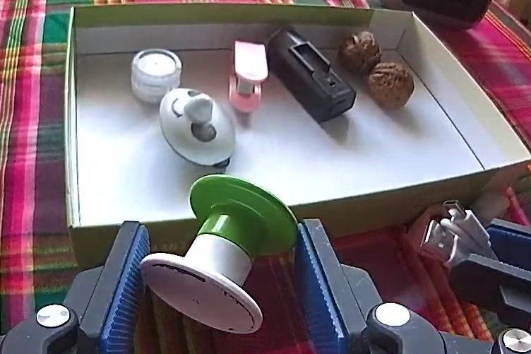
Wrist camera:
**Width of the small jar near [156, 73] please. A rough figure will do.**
Approx. 3 cm

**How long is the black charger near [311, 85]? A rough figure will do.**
Approx. 7 cm

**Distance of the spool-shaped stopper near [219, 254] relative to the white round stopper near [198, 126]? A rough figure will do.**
Approx. 10 cm

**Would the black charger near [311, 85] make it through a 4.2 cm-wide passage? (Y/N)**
Y

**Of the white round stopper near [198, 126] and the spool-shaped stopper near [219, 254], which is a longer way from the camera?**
The white round stopper

